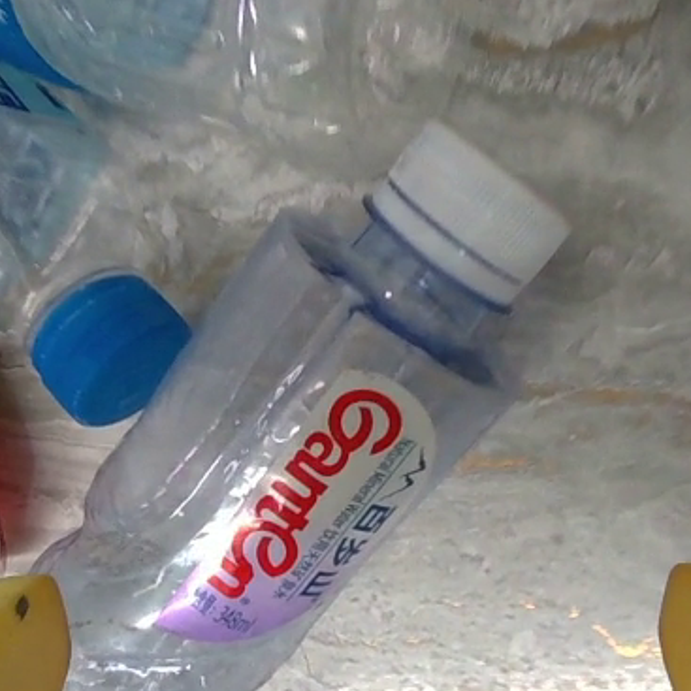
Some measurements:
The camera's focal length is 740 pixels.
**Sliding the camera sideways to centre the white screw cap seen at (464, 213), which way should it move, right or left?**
right

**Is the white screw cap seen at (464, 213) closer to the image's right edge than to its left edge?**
yes

